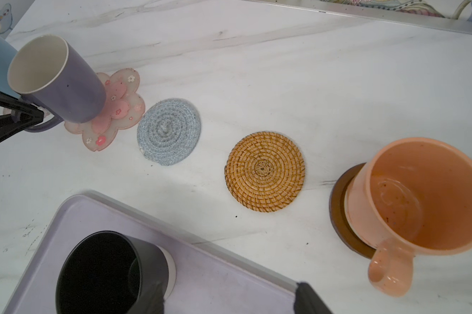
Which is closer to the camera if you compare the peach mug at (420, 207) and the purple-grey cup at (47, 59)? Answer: The peach mug
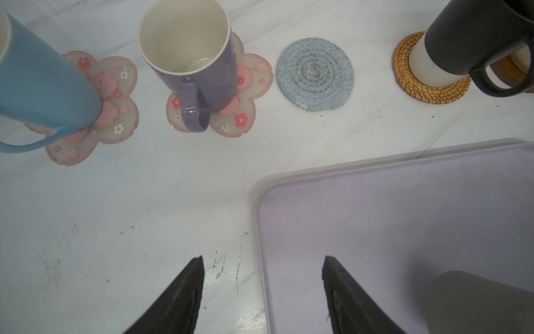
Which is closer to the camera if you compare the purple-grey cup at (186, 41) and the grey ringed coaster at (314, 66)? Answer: The purple-grey cup
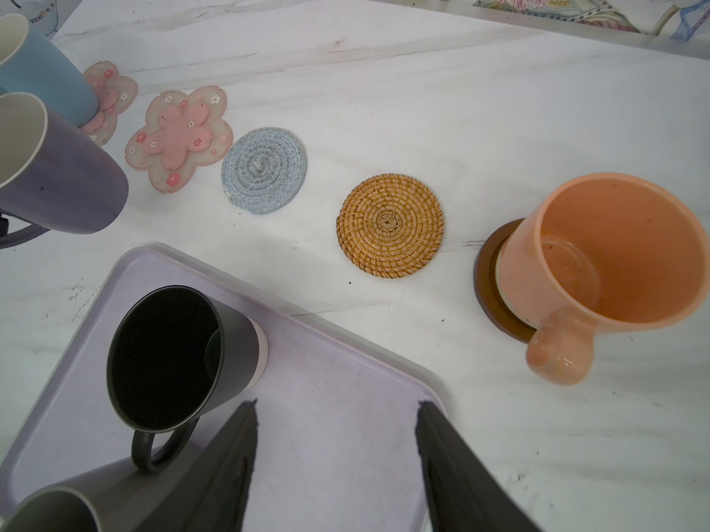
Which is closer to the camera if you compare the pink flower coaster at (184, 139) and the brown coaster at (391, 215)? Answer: The brown coaster
